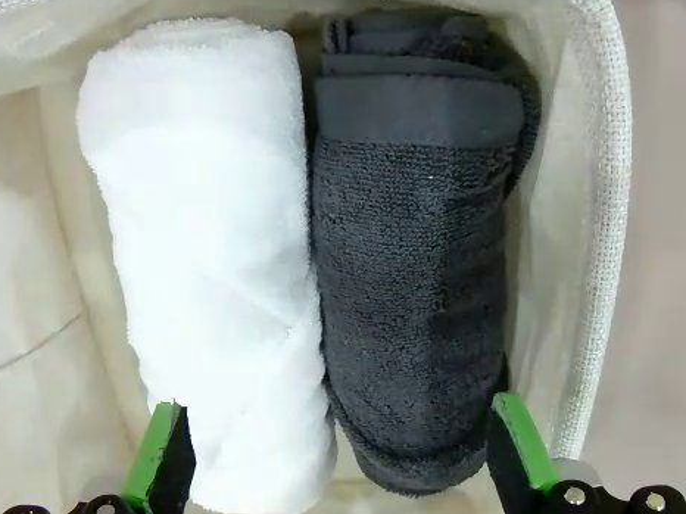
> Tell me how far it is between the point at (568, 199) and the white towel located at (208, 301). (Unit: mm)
118 mm
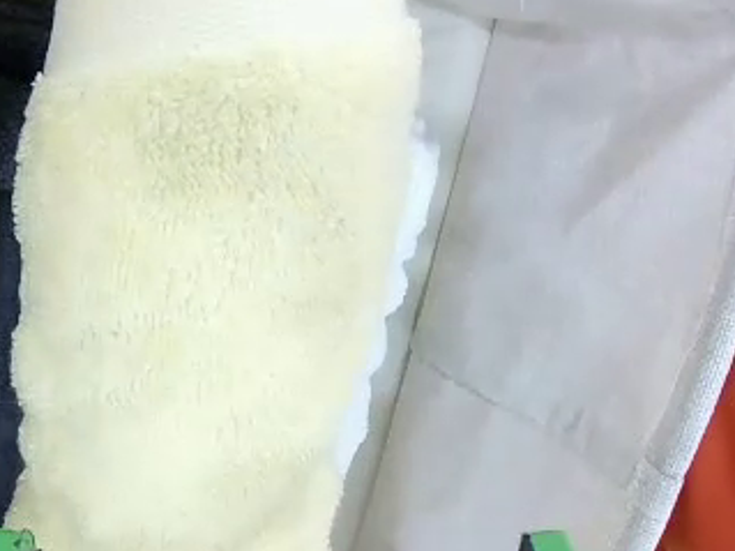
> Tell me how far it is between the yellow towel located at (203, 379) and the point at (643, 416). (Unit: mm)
147 mm
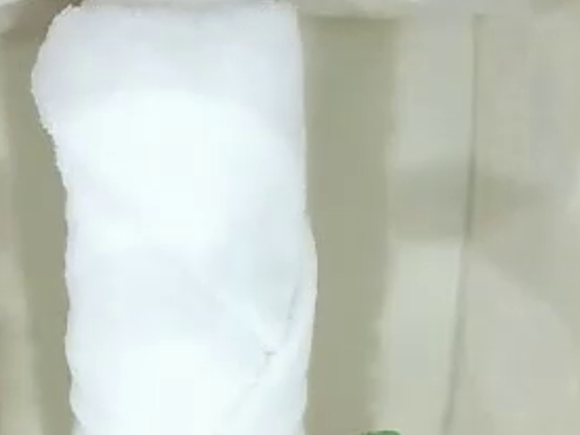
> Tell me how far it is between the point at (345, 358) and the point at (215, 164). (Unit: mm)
131 mm
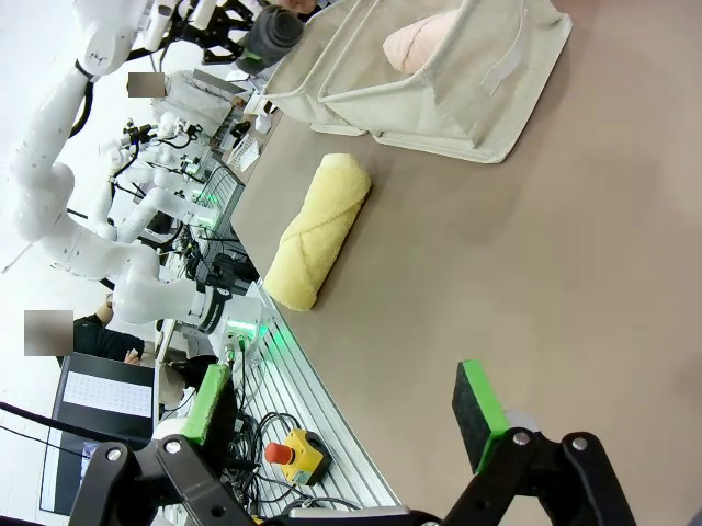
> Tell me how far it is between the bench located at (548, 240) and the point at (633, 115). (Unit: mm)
137 mm
